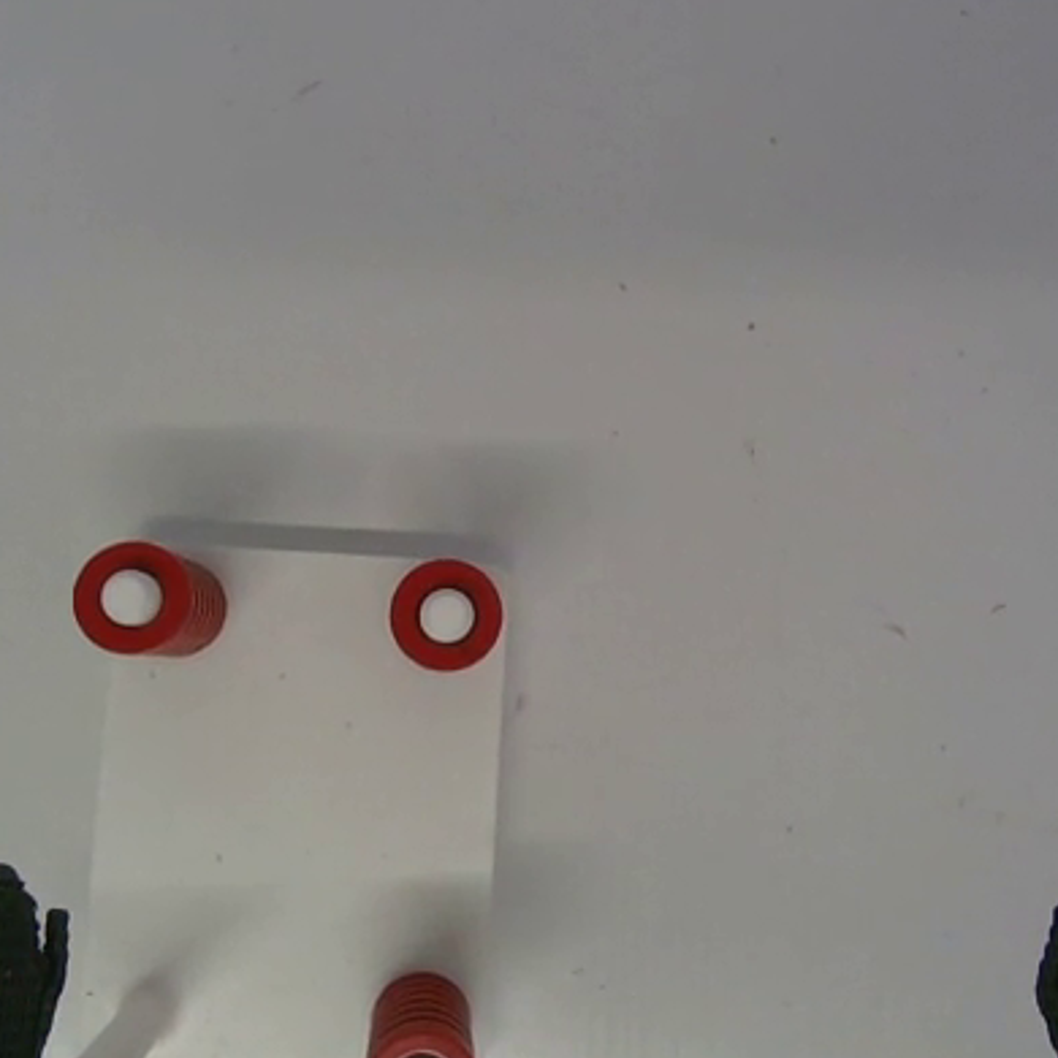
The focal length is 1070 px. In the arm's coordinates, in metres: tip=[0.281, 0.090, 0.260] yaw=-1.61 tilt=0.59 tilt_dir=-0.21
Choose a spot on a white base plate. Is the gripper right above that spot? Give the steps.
White base plate: at (299, 809)
Going straight down, the gripper lands at: (453, 768)
Error right in the picture: about -0.047 m
Error up in the picture: about -0.012 m
Picture right, in the arm's axes = (cos(yaw), sin(yaw)) = (cos(-1.61), sin(-1.61)) = (-0.039, -0.999)
Picture up, in the arm's axes = (-sin(yaw), cos(yaw)) = (0.999, -0.039)
Move = error right * picture right + error up * picture up = -0.047 * (-0.039, -0.999) + (-0.012) * (0.999, -0.039) = (-0.010, 0.047) m
Target = tip + move = (0.281, 0.090) + (-0.010, 0.047) = (0.271, 0.137) m
Length of the move = sqrt((-0.010)^2 + 0.047^2) = 0.048 m
Lined up (within 0.02 m)? 0.048 >= 0.02, so no
